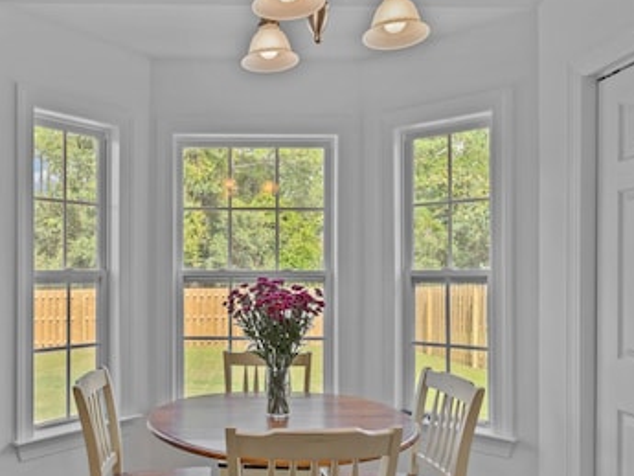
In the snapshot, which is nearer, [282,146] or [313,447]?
[313,447]

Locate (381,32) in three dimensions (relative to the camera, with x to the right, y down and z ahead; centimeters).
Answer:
(20, -66, 223)

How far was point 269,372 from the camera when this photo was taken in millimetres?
2571

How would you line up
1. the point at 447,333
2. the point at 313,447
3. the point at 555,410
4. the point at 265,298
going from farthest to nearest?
the point at 447,333
the point at 555,410
the point at 265,298
the point at 313,447

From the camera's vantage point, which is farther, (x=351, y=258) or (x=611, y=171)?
(x=351, y=258)

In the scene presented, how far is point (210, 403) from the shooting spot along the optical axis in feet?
9.18

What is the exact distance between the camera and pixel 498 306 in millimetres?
3326

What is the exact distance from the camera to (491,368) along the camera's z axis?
333 cm

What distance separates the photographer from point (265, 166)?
374 cm

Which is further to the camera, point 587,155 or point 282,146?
point 282,146

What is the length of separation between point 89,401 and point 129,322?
1.06m

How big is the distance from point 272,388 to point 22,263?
51.9 inches

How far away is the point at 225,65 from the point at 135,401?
74.6 inches

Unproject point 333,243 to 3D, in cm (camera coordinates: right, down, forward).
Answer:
(8, 3, 371)

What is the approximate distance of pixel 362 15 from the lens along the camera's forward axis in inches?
129

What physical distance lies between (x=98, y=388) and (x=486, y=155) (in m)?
2.17

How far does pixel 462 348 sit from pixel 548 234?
0.73 metres

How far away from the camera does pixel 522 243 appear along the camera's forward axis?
3.24 meters

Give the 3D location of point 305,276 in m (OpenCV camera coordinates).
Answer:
(-0.07, 0.22, 3.70)

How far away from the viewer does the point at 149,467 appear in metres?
3.42

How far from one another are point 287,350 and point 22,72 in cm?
177

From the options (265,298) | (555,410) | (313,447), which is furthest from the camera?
(555,410)

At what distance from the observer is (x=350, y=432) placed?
5.67ft
